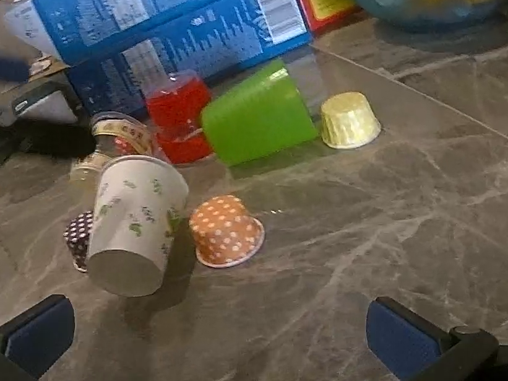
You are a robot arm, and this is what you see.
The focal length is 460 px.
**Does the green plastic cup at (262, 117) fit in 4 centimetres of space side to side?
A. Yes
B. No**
B

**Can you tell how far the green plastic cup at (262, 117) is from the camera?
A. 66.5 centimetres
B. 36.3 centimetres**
B

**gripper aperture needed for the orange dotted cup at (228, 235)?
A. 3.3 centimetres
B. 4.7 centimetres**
B

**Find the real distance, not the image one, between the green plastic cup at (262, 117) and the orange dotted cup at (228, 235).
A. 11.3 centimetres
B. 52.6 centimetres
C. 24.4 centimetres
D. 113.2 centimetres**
A

